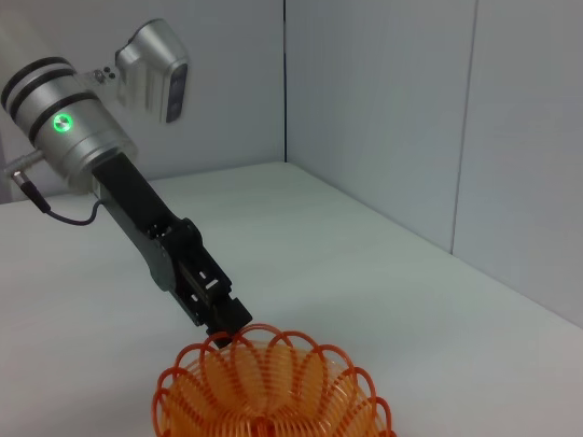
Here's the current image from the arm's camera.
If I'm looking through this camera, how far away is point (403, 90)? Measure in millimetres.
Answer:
It's 682 millimetres away.
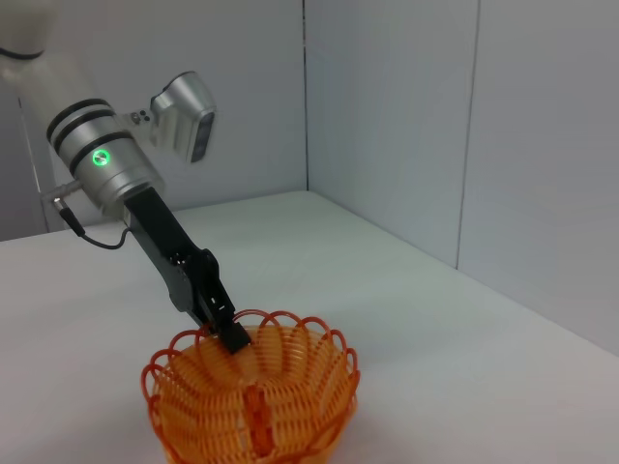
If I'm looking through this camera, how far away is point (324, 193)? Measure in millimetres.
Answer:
It's 936 millimetres away.
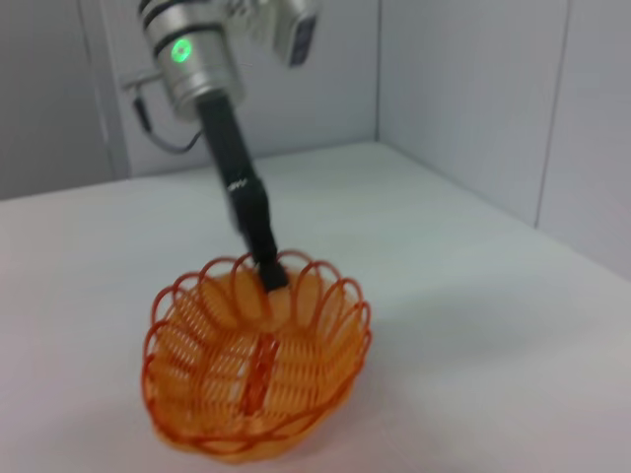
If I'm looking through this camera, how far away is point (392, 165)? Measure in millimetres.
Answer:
It's 863 millimetres away.
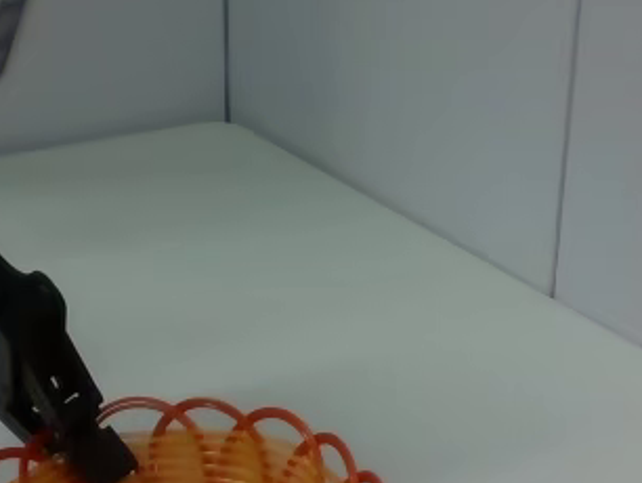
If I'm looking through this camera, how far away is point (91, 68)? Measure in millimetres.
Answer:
It's 904 millimetres away.
